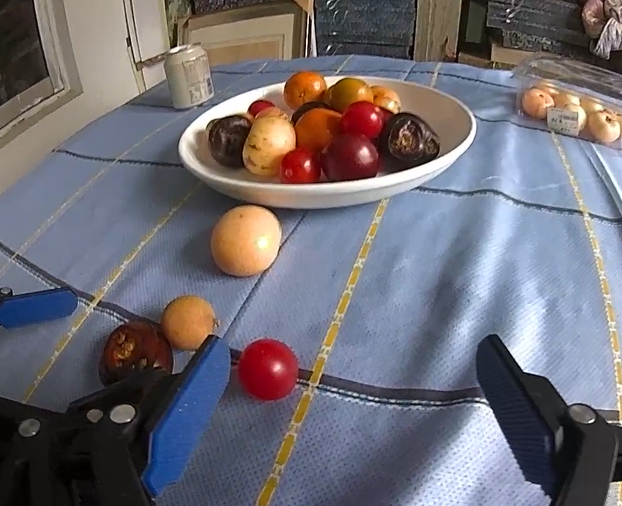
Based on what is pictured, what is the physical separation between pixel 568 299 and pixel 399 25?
129.9 cm

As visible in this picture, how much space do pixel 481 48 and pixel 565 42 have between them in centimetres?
34.2

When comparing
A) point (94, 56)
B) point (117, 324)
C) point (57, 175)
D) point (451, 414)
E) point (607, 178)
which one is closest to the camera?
point (451, 414)

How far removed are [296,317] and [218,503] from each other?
10.2cm

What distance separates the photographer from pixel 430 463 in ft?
0.393

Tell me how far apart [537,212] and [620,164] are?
0.570 ft

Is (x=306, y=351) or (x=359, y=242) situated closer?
(x=306, y=351)

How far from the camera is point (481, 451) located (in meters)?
0.119

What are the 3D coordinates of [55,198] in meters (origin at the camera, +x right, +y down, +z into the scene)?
(-0.293, -0.059, 0.332)

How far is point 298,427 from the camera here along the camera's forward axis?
143mm

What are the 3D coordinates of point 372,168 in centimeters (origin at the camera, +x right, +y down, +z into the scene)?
(4.0, -5.6, 23.2)

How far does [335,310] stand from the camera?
0.188 meters

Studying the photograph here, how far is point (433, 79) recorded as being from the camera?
0.465 metres

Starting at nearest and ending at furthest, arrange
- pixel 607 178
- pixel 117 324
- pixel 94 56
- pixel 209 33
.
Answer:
pixel 117 324, pixel 607 178, pixel 94 56, pixel 209 33

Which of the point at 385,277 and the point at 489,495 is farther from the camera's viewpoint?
the point at 385,277

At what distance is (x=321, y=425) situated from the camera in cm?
14.3

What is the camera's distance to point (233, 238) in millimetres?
198

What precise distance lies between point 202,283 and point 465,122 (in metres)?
0.243

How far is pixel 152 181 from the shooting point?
0.322 meters

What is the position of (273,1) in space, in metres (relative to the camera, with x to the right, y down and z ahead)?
(-0.174, -0.979, 1.168)

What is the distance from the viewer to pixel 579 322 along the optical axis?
155mm

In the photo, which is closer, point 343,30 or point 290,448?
point 290,448
